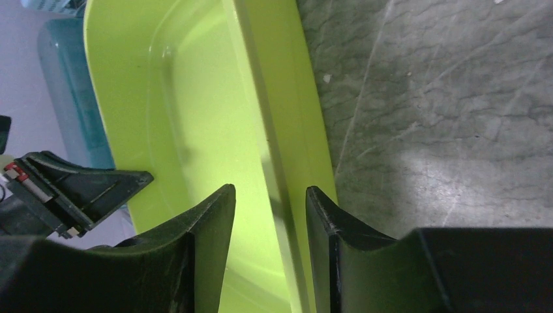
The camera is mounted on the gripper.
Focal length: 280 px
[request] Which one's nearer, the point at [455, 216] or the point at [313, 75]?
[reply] The point at [455, 216]
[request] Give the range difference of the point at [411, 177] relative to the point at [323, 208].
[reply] Around 6.4 cm
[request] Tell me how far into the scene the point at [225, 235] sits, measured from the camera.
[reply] Around 12.8 cm
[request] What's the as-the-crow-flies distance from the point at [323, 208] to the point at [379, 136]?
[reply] Around 9.2 cm
